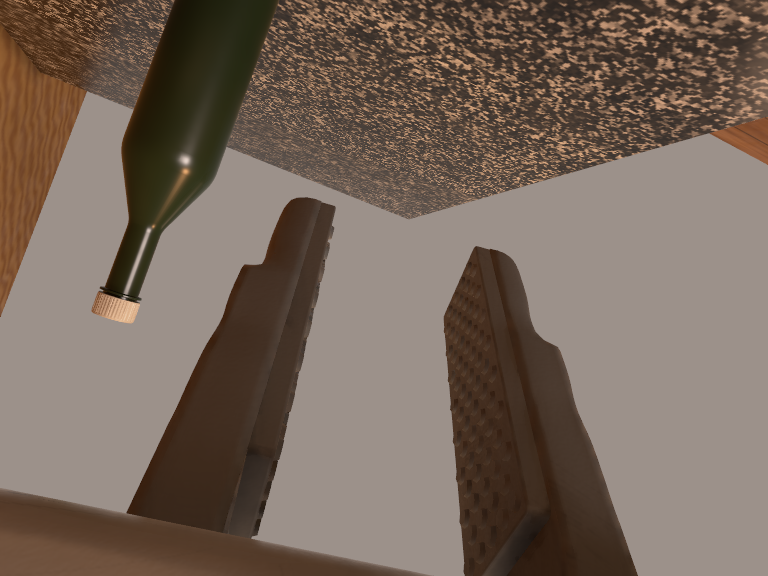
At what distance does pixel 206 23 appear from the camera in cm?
40.7

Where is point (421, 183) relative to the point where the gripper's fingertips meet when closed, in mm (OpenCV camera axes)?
(62, -169, 847)

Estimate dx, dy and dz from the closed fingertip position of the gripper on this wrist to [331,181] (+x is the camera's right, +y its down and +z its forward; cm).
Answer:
(-11.2, -21.0, 104.8)

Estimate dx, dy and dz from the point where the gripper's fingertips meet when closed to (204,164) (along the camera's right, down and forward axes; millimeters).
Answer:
(-134, -78, 274)

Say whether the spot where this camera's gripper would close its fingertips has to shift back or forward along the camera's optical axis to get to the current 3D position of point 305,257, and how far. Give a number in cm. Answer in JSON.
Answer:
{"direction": "back", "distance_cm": 4.0}

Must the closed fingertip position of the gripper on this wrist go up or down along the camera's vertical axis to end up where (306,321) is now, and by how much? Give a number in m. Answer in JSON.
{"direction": "down", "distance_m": 0.018}

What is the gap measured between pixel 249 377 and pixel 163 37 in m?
0.42

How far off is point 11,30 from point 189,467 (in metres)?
1.09

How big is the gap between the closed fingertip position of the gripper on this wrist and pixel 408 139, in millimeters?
682

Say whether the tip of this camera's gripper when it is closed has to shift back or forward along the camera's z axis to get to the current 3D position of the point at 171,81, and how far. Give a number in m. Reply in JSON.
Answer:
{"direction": "forward", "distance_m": 0.258}

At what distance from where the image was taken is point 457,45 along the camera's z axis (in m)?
0.52

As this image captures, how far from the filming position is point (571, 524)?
7.1 centimetres

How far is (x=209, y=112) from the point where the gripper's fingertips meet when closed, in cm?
31.8

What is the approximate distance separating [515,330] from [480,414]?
0.02 metres

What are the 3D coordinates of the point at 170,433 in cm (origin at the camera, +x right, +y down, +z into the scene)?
(-2.5, 1.7, 6.6)

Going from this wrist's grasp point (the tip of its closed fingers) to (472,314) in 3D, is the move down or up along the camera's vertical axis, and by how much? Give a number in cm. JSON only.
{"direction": "down", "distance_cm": 1.8}

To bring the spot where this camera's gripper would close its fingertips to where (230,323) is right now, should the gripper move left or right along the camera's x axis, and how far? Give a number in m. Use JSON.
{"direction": "left", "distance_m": 0.025}

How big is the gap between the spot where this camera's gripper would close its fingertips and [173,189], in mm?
315

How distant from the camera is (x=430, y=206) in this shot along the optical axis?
3.709 ft

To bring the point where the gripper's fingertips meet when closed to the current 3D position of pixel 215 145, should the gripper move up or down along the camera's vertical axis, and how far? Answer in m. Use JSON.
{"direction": "up", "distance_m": 0.093}
